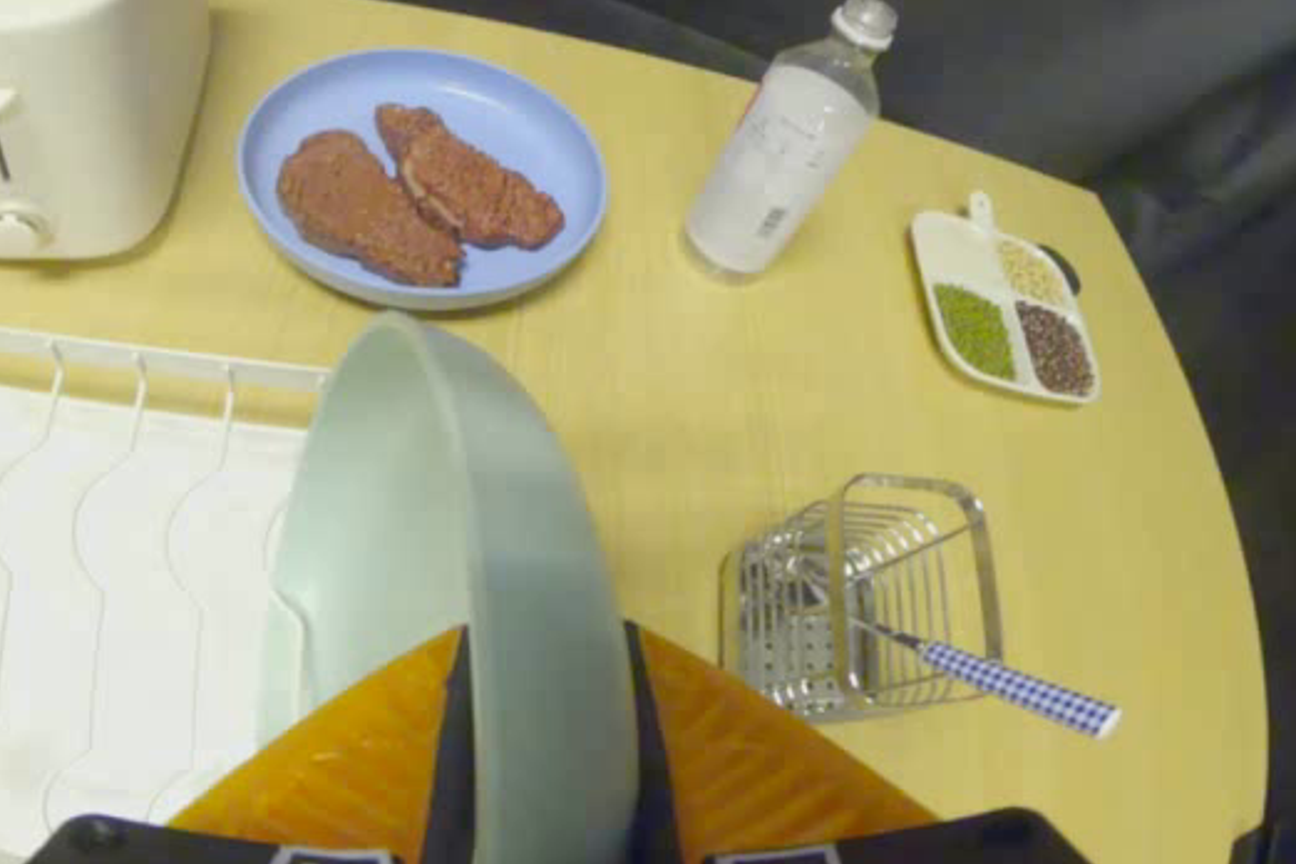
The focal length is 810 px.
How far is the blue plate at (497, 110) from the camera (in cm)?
45.5
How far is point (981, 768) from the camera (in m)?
0.312
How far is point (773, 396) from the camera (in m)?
0.426
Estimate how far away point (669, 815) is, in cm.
8.2
